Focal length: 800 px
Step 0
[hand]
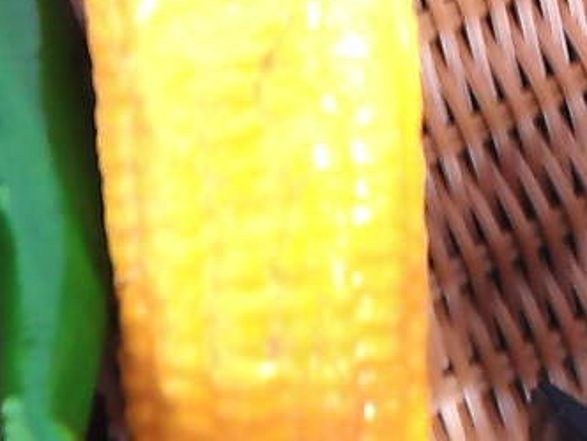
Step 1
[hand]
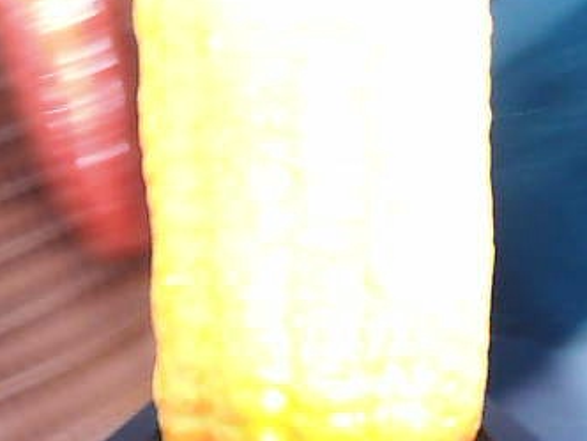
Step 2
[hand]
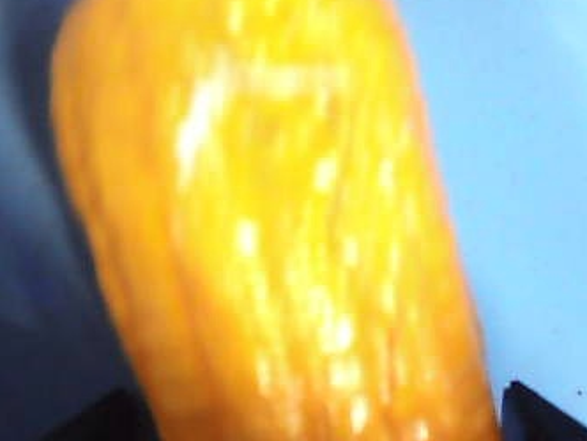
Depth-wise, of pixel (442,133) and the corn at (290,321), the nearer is the corn at (290,321).
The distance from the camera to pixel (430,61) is 0.15 m.
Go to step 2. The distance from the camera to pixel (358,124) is 0.09 m.
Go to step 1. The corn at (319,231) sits 0.09 m from the camera.
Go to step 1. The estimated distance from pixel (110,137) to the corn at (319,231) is 0.21 m.
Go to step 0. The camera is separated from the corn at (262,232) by 0.10 m.
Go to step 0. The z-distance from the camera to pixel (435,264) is 0.15 m.
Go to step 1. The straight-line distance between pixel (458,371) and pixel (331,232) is 0.02 m.
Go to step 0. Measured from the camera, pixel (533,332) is 0.15 m away.
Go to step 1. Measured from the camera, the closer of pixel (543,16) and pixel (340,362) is pixel (340,362).
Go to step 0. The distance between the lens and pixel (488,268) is 0.15 m.
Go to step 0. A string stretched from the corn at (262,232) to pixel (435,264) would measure 0.06 m.
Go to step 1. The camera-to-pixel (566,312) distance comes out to 0.33 m.
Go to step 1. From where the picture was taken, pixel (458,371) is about 0.09 m away.
